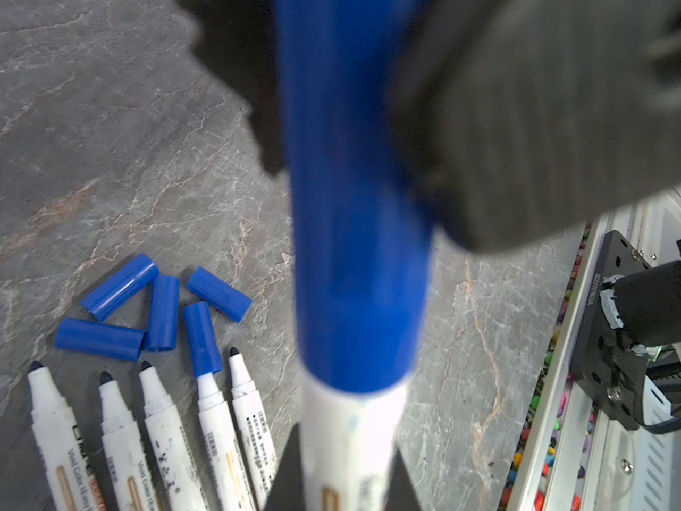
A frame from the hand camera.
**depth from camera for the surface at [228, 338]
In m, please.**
0.197 meters

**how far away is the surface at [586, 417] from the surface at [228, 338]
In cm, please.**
28.8 centimeters

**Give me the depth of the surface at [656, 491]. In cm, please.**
29.9 centimeters

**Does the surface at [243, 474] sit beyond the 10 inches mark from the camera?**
no

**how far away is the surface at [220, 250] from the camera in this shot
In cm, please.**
21.1 centimeters

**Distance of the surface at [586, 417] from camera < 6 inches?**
no

